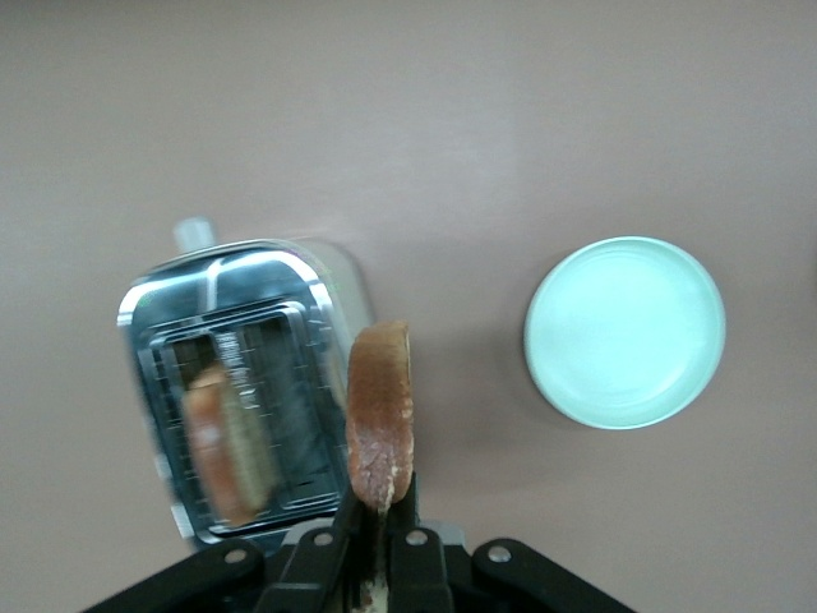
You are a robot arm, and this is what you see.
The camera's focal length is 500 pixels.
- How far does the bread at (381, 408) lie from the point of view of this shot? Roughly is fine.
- 0.14 m
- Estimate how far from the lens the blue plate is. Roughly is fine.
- 0.52 m
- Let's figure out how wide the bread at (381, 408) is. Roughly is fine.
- 0.02 m
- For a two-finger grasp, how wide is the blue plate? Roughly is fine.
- 0.20 m
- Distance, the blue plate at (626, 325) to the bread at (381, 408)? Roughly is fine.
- 0.44 m
